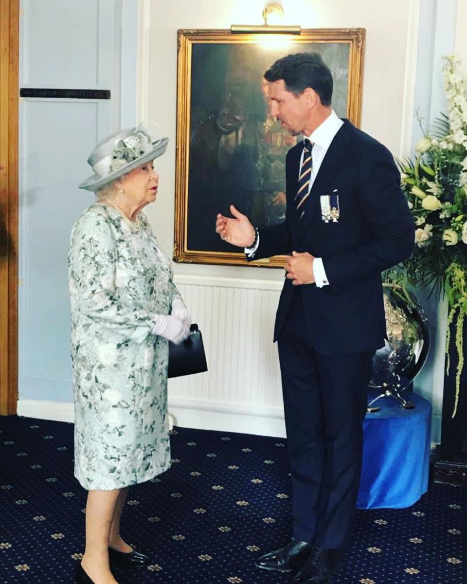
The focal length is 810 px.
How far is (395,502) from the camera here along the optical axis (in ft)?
12.3

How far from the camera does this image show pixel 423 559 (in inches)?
126

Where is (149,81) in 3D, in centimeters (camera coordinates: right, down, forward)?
(-49, -123, 474)

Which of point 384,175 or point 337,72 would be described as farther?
point 337,72

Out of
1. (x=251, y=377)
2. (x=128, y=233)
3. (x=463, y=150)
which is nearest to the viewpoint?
(x=128, y=233)

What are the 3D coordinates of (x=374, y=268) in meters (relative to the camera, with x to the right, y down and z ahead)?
(0.48, -0.08, 2.78)

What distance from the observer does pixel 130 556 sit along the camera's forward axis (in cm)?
306

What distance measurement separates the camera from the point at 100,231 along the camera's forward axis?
2609 mm

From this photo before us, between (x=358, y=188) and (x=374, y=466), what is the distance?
150cm

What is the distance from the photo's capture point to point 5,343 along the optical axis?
16.4 ft

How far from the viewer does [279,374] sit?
15.4 feet

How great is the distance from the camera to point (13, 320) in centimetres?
499

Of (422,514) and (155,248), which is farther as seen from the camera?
(422,514)

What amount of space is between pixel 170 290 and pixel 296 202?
0.57m

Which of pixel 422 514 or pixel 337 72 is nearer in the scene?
pixel 422 514

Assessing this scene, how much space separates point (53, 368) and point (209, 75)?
198 centimetres

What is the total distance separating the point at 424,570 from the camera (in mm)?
3109

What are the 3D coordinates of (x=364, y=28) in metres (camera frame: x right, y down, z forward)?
(0.71, -1.42, 4.40)

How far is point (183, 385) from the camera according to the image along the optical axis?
16.0ft

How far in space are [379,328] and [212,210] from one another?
204cm

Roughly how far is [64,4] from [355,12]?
166 centimetres

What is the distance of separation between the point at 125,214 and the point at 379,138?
2137 mm

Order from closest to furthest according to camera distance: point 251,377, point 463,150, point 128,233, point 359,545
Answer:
point 128,233
point 359,545
point 463,150
point 251,377
